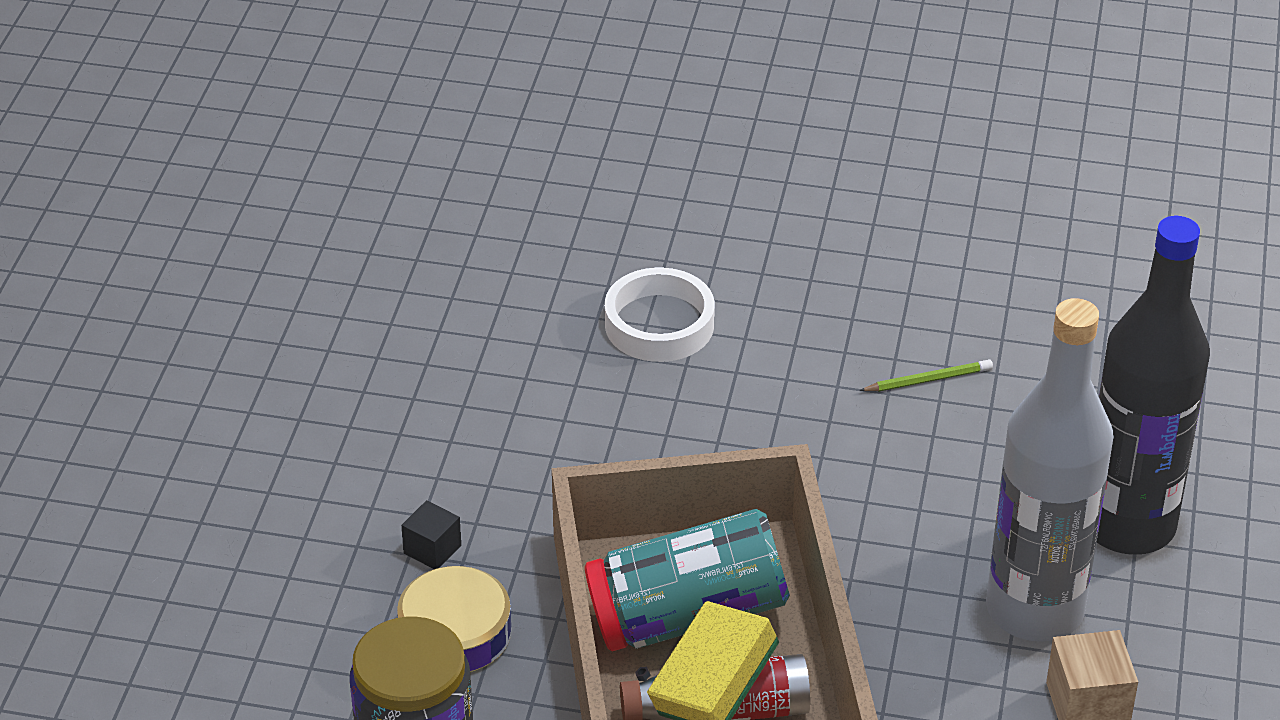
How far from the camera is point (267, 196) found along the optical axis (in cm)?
251.2

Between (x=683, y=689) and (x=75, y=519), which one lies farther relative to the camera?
(x=75, y=519)

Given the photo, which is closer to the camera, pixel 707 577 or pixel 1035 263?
pixel 707 577

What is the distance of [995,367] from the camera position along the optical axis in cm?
234.8

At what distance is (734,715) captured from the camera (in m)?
2.040

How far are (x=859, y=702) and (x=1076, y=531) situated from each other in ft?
0.692

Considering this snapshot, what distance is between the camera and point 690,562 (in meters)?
2.064

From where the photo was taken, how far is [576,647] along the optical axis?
205.5cm

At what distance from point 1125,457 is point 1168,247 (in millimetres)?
194

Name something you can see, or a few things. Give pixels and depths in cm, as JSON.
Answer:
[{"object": "pencil", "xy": [930, 376], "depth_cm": 232.9}, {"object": "can", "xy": [463, 609], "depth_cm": 210.1}]

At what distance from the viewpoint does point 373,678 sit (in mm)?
1927

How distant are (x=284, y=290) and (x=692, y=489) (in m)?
0.454

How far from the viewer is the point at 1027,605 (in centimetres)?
210.0

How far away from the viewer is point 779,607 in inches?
84.47

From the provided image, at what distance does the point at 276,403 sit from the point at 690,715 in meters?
0.516

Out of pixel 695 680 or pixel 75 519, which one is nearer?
pixel 695 680

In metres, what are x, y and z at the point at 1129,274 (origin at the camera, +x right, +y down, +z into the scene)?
(0.426, -0.074, 2.434)

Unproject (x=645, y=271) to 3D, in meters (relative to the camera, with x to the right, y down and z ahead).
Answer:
(0.005, -0.076, 2.400)
